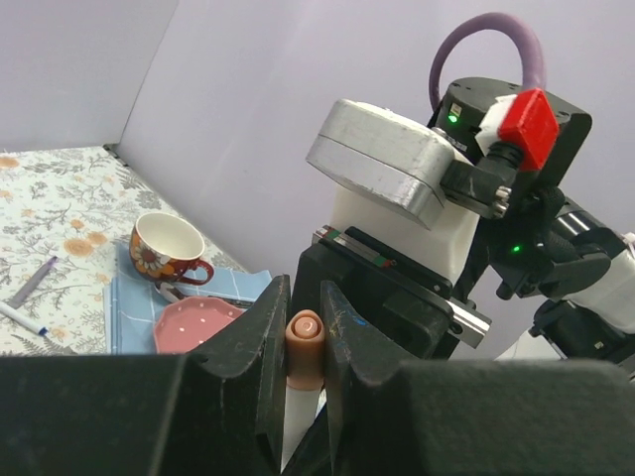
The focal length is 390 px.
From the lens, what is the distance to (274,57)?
725 millimetres

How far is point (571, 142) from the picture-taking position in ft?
0.574

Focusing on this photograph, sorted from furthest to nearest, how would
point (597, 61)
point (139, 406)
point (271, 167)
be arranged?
1. point (271, 167)
2. point (597, 61)
3. point (139, 406)

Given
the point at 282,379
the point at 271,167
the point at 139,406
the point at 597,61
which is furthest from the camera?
the point at 271,167

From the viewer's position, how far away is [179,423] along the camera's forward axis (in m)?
0.035

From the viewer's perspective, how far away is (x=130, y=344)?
49.6cm

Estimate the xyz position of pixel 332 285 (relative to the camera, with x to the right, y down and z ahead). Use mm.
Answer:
(8, 15, 136)

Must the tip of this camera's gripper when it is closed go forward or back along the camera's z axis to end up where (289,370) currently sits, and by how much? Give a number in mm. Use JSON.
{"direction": "back", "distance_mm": 34}

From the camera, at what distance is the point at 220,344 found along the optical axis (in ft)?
0.278

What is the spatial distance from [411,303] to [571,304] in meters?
0.391

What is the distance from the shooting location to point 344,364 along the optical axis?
2.85 inches

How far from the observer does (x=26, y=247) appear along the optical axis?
522 millimetres

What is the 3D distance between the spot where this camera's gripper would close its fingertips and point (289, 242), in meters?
0.653

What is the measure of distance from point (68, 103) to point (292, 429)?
2.581 ft

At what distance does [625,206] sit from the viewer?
582 mm

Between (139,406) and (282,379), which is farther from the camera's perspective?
(282,379)

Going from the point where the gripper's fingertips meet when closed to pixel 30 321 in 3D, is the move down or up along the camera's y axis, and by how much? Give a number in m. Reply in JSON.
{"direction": "down", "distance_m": 0.076}

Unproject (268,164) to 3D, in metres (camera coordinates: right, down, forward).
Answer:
(-0.082, -0.155, 0.778)

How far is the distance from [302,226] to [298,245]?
0.041 meters

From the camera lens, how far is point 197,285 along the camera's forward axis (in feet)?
2.038

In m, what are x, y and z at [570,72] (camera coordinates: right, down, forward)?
(0.384, -0.249, 0.567)

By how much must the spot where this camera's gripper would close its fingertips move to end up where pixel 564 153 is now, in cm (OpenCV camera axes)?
(11.9, -5.9, 2.8)

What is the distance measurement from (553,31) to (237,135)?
55.8cm

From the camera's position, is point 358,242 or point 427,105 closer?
point 358,242

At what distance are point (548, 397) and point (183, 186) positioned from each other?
0.892 m

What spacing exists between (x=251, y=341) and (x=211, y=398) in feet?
0.138

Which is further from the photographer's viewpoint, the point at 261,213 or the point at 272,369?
the point at 261,213
